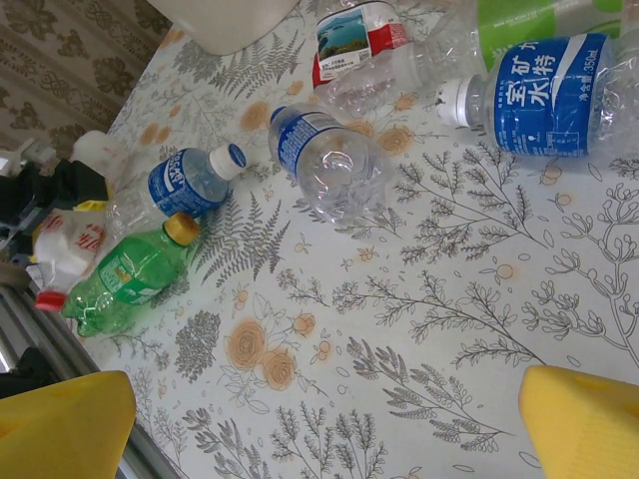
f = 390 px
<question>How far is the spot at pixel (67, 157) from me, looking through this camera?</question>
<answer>The camera is 66.9 cm from the spot at pixel (67, 157).</answer>
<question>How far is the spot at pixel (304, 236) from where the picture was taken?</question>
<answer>32.8 cm from the camera.</answer>
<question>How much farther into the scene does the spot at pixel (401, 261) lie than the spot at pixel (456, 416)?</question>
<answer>Just about 5.4 cm.</answer>
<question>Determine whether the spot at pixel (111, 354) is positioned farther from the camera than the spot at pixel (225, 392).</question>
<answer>Yes.</answer>
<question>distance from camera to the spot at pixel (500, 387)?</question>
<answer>Looks like 21.1 cm.</answer>
